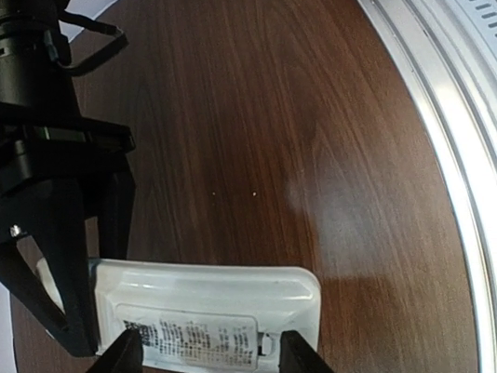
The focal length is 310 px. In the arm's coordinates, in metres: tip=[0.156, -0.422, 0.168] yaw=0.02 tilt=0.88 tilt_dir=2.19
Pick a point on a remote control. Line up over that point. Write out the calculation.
Remote control: pixel (208, 309)
Where the gripper would land: (224, 340)
Error right in the image ≈ -0.004 m
Error up in the image ≈ 0.012 m
Image right, in the arm's axes = (cos(yaw), sin(yaw)) = (cos(0.02), sin(0.02)) = (1.000, 0.020)
Image up, in the arm's axes = (-sin(yaw), cos(yaw)) = (-0.020, 1.000)
Move = error right * image right + error up * image up = -0.004 * (1.000, 0.020) + 0.012 * (-0.020, 1.000) = (-0.004, 0.012) m
Target = tip + move = (0.156, -0.422) + (-0.004, 0.012) = (0.152, -0.410) m
Length of the move = sqrt((-0.004)^2 + 0.012^2) = 0.013 m
Lined up already (within 0.02 m)? 0.013 < 0.02, so yes
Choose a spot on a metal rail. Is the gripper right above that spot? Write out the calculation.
Metal rail: pixel (449, 137)
Where the gripper would land: (224, 340)
Error right in the image ≈ 0.111 m
Error up in the image ≈ 0.112 m
Image right, in the arm's axes = (cos(yaw), sin(yaw)) = (cos(0.02), sin(0.02)) = (1.000, 0.020)
Image up, in the arm's axes = (-sin(yaw), cos(yaw)) = (-0.020, 1.000)
Move = error right * image right + error up * image up = 0.111 * (1.000, 0.020) + 0.112 * (-0.020, 1.000) = (0.109, 0.114) m
Target = tip + move = (0.156, -0.422) + (0.109, 0.114) = (0.265, -0.308) m
Length of the move = sqrt(0.109^2 + 0.114^2) = 0.158 m
Lined up (within 0.02 m)? 0.158 >= 0.02, so no
